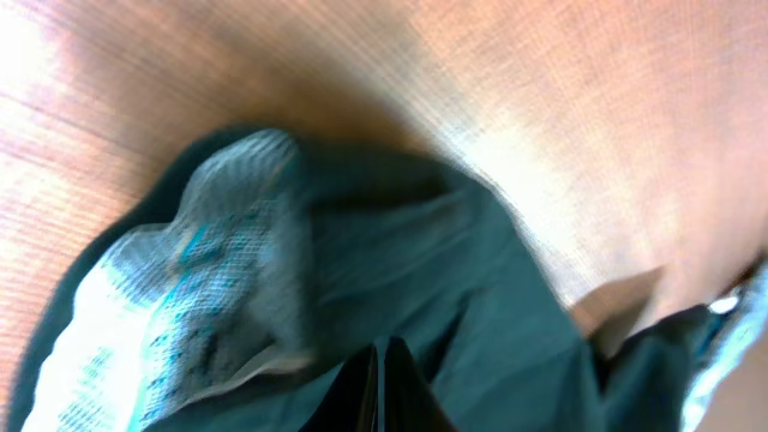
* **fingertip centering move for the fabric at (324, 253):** left 0.6 inches, up 0.6 inches
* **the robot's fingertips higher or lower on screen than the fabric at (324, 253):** lower
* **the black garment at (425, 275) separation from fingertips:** 1.8 inches
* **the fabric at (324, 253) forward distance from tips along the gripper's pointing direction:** 0.9 inches
